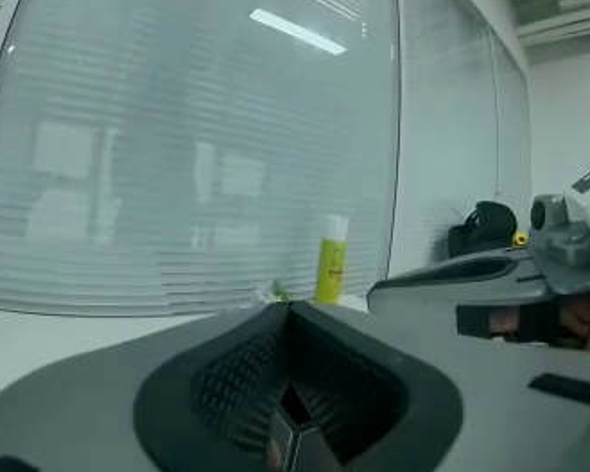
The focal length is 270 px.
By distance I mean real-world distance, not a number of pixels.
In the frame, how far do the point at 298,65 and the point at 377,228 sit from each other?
0.550 meters

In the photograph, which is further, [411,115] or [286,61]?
[411,115]

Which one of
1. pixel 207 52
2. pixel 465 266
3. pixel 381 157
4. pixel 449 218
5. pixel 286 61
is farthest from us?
pixel 449 218

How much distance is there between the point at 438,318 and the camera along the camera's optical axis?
0.135m

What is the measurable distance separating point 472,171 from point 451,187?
0.891 ft

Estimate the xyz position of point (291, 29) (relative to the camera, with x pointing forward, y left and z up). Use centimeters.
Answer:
(56.0, 0.3, 52.0)

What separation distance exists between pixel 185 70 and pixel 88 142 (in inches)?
9.52

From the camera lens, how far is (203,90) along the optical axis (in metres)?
0.489

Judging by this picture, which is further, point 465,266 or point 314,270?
point 314,270

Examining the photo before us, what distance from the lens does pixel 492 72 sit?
134.1 centimetres

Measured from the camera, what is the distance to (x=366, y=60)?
715 millimetres

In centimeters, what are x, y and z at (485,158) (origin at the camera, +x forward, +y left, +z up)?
(133.2, -109.1, 39.2)

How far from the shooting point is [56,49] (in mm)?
313

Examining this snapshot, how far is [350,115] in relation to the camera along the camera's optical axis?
0.718 meters

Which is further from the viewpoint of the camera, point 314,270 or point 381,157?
point 381,157

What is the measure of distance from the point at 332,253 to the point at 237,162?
0.293m

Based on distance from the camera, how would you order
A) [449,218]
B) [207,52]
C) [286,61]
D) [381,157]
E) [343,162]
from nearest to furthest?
[207,52], [286,61], [343,162], [381,157], [449,218]

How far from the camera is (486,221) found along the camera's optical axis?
105.9 centimetres

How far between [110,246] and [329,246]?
45.3 cm

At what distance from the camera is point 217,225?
576 millimetres

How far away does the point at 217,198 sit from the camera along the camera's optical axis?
562 mm

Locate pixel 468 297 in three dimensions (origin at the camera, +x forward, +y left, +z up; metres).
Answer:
(0.121, -0.083, -0.032)

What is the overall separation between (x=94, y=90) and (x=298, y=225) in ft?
1.793
